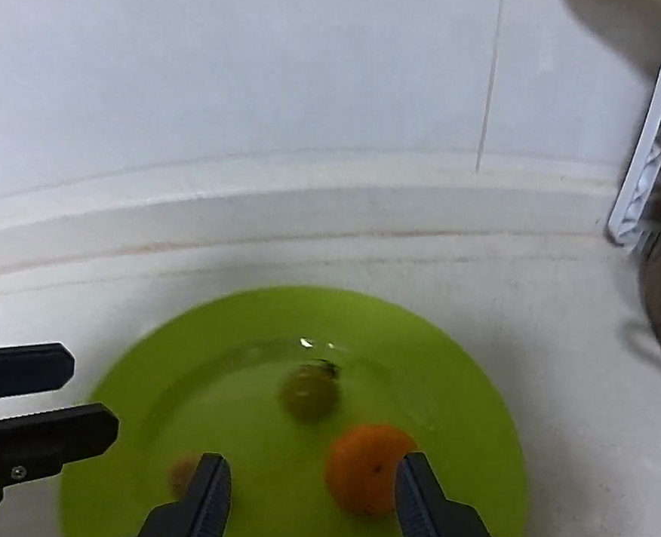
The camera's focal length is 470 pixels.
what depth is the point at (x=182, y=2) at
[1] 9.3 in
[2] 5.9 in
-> 1
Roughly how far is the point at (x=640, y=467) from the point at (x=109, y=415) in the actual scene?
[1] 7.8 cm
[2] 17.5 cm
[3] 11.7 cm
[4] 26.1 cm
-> 4
